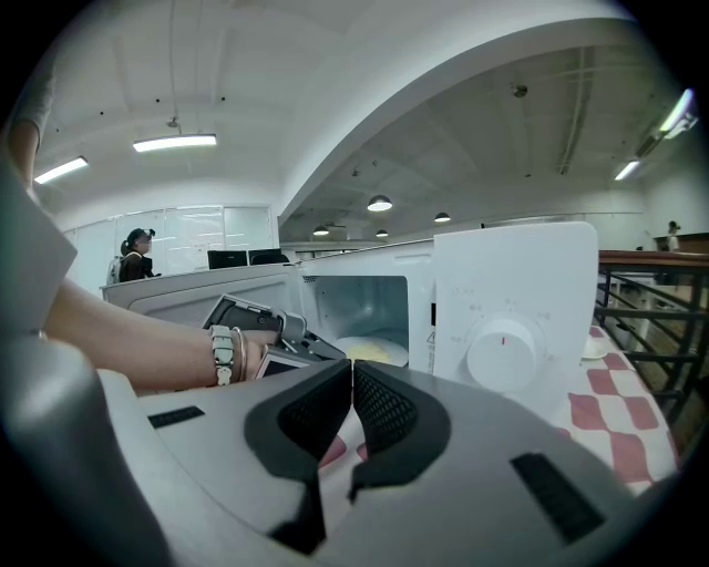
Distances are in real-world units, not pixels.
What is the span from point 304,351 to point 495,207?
5771 mm

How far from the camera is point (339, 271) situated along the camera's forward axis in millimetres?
254

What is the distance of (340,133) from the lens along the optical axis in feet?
4.16

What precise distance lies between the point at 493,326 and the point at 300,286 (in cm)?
36.2

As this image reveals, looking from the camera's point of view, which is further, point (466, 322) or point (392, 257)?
point (392, 257)

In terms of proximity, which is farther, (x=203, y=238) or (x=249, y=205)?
(x=249, y=205)

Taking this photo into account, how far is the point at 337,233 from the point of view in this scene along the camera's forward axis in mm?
5613

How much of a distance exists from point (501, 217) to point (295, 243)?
20.828 ft

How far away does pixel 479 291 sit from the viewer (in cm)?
8.7

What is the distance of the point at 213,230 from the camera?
2442mm

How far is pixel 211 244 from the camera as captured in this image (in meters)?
2.44

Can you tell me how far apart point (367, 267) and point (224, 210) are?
360.5cm

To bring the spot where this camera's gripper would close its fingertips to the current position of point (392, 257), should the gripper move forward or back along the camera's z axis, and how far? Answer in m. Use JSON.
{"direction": "forward", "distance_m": 0.067}

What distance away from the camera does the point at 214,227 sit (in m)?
2.44

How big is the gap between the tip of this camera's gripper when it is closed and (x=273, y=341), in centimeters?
9.1

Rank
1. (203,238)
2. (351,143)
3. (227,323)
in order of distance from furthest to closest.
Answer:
(203,238), (351,143), (227,323)

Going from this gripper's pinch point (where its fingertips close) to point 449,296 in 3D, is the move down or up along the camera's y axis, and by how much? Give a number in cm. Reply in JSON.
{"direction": "up", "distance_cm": 4.4}

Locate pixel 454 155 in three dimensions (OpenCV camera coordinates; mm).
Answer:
(2146, -2745, 2808)

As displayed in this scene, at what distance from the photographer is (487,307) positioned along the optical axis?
0.08 metres

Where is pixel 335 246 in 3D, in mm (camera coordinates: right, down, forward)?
(-749, -1307, 6019)

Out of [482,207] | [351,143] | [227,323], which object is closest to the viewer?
[227,323]

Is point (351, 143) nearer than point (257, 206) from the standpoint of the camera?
Yes

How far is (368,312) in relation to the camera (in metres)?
0.53

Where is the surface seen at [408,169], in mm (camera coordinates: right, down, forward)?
(1224, -2615, 3390)

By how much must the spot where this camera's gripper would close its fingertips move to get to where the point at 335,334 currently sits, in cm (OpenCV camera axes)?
(-4.7, 8.8, 32.6)

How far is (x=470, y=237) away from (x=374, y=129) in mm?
1619

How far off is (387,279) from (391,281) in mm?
17
